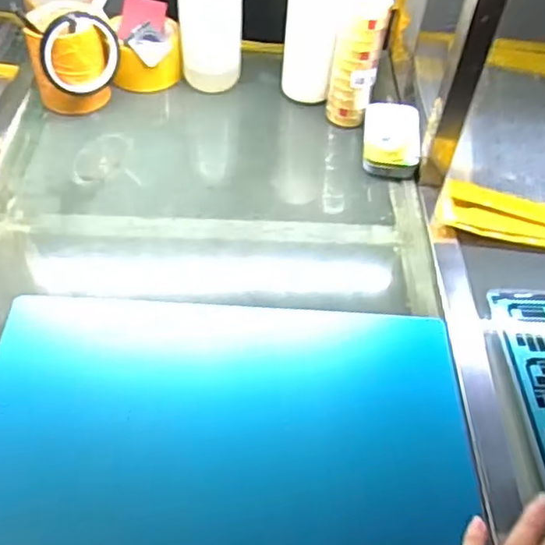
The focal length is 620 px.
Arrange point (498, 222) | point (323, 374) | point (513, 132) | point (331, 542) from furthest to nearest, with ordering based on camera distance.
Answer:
point (513, 132) → point (498, 222) → point (323, 374) → point (331, 542)

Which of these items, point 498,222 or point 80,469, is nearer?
point 80,469

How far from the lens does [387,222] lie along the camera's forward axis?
664 millimetres

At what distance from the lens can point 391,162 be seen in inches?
26.66

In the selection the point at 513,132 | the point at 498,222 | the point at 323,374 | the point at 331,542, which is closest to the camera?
the point at 331,542

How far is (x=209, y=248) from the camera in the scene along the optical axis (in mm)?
627

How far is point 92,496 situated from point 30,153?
38.9 cm

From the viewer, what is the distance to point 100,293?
1.953 feet

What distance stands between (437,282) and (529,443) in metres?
0.172

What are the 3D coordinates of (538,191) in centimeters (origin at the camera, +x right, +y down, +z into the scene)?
(29.9, -9.1, 69.4)

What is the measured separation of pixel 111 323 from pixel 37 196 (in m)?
0.189

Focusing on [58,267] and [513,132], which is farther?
[513,132]

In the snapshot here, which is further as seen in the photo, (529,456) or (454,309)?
(454,309)

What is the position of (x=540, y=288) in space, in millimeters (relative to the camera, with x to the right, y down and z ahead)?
(269, 16, 620)

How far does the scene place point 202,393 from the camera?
1.838ft

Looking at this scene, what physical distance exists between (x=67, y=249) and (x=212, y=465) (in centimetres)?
25.6

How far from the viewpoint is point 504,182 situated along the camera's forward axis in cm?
69.9

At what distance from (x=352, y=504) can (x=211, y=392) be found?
0.509ft

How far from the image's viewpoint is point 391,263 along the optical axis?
625 millimetres

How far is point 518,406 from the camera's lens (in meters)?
0.535

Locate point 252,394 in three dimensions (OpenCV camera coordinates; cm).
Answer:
(-1.8, 10.9, 55.5)

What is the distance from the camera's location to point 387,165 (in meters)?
0.685

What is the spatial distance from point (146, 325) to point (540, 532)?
0.362 meters
